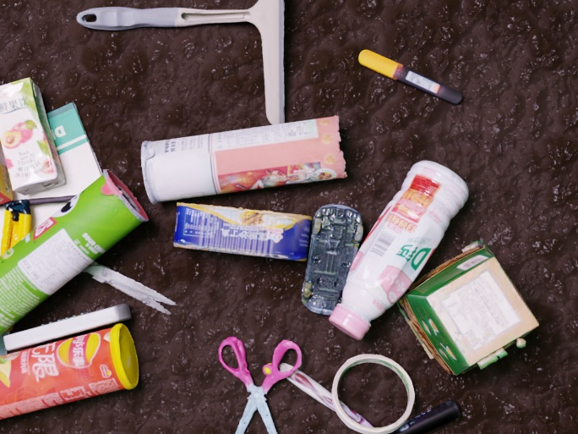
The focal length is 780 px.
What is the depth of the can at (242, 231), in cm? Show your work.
Edge pixels: (175, 223), (309, 238)
Actual size across the line of sight ≈ 14.6 cm
Size in pixels = √((309 - 175)² + (238 - 223)²) = 135 px
Distance from the camera = focal length · actual size / size in pixels = 780 · 14.6 / 135 = 84.4 cm
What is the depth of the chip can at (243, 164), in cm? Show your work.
Edge pixels: (142, 176), (341, 148)
Actual size across the line of sight ≈ 21.9 cm
Size in pixels = √((341 - 142)² + (176 - 148)²) = 201 px
Distance from the camera = focal length · actual size / size in pixels = 780 · 21.9 / 201 = 85.0 cm
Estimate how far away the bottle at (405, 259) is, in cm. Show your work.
Edge pixels: (449, 168), (342, 331)
Actual size across the line of sight ≈ 20.4 cm
Size in pixels = √((449 - 342)² + (331 - 168)²) = 195 px
Distance from the camera = focal length · actual size / size in pixels = 780 · 20.4 / 195 = 81.6 cm
